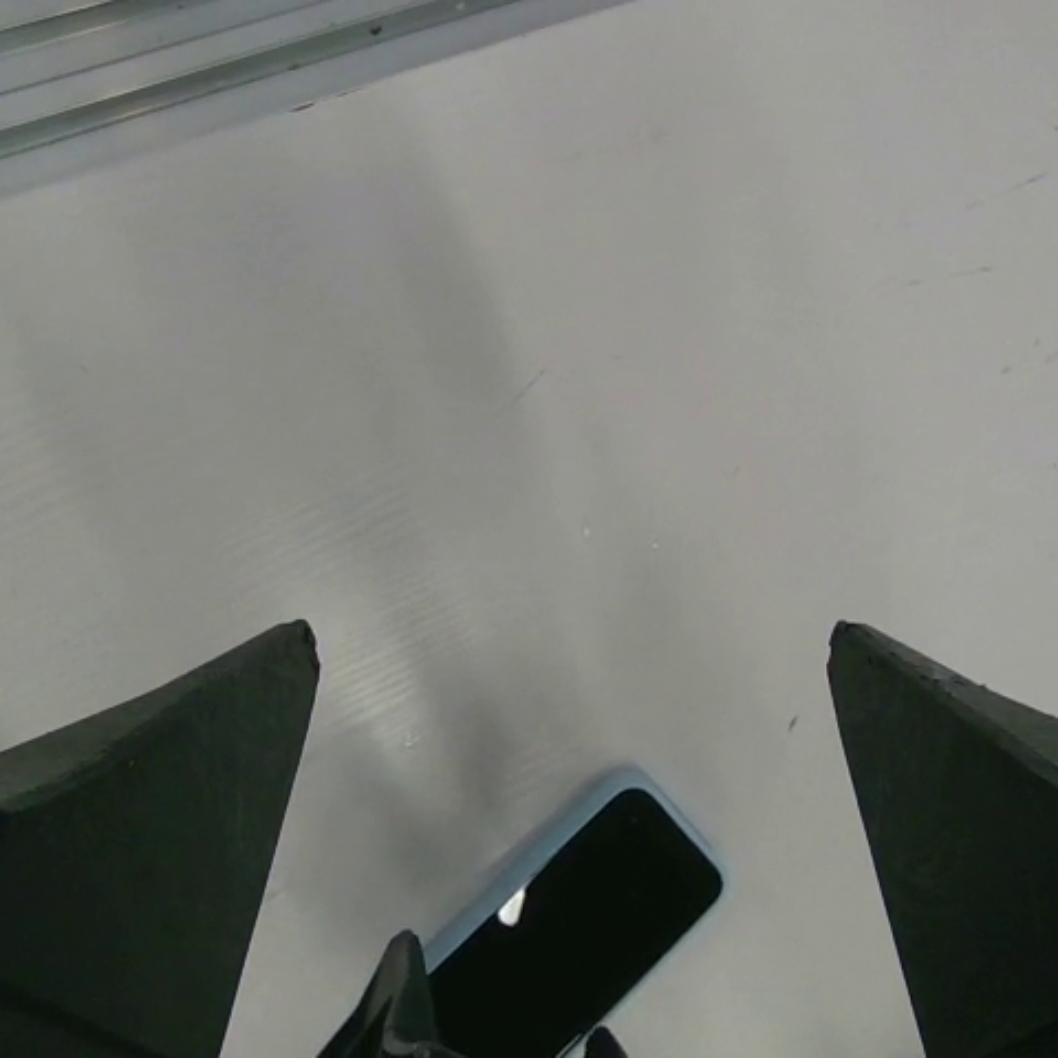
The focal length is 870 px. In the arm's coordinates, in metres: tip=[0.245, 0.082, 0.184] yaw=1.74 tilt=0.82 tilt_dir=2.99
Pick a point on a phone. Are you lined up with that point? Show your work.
Phone: at (607, 891)
Where the gripper would land if lowered vertically: (424, 536)
Error right in the image ≈ 0.068 m
Error up in the image ≈ -0.146 m
Image right, in the arm's axes = (cos(yaw), sin(yaw)) = (cos(1.74), sin(1.74)) = (-0.168, 0.986)
Image up, in the arm's axes = (-sin(yaw), cos(yaw)) = (-0.986, -0.168)
Move = error right · image right + error up · image up = 0.068 · (-0.168, 0.986) + (-0.146) · (-0.986, -0.168) = (0.133, 0.092) m
Goal = tip + move = (0.245, 0.082) + (0.133, 0.092) = (0.378, 0.174) m
Distance to move = √(0.133² + 0.092²) = 0.162 m
Lined up (within 0.02 m)? 0.162 ≥ 0.02, so no
